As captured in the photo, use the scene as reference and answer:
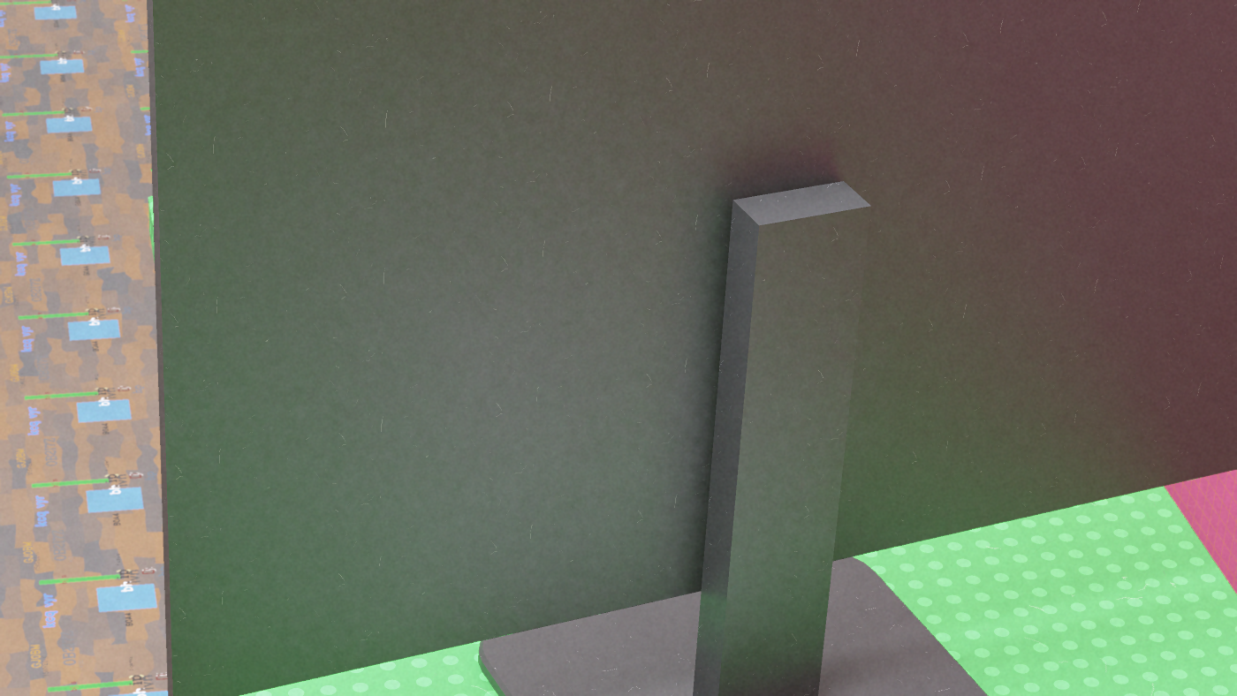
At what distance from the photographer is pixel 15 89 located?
3.710 meters

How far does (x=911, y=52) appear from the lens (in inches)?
50.69

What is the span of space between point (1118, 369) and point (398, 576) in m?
0.376

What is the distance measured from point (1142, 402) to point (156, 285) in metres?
0.521

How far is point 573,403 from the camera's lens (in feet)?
4.271

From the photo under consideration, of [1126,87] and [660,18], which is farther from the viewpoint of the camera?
[1126,87]

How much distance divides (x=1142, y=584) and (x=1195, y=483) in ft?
1.822

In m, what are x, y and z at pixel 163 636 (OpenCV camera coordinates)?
(-0.422, 0.267, 2.731)

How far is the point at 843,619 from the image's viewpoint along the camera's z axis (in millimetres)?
1481

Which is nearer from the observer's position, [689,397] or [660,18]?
[660,18]

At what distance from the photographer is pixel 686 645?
1456 millimetres

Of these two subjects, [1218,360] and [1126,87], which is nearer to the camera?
[1126,87]

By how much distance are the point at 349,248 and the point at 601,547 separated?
21.7 centimetres

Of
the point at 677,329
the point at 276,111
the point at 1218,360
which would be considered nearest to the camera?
the point at 276,111

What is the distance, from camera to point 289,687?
4.676ft

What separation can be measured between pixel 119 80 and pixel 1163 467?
8.109 ft

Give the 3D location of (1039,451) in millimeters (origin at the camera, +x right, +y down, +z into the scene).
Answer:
(206, 51, 1441)

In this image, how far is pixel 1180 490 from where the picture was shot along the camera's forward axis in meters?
2.106

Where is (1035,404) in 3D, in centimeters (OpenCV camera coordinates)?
(20.2, 2.7, 142.4)

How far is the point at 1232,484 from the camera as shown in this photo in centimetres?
201.6

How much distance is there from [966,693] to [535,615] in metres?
0.227

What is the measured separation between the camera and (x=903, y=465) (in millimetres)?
1406

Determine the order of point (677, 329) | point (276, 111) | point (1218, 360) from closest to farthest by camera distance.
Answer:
point (276, 111) → point (677, 329) → point (1218, 360)
